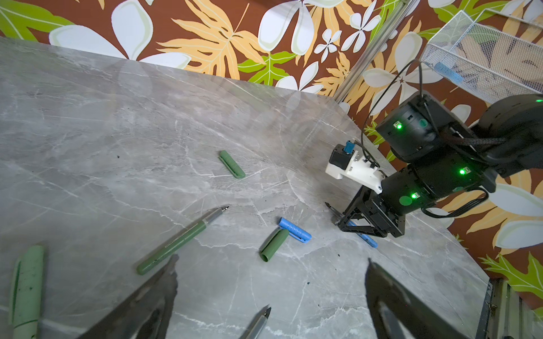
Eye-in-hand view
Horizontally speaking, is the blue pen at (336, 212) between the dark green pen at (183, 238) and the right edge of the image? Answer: Yes
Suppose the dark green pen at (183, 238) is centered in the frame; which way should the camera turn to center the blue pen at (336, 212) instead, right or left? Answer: Right
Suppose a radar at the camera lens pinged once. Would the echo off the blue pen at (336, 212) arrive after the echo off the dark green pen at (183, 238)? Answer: Yes
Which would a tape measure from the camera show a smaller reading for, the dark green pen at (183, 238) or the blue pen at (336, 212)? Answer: The dark green pen
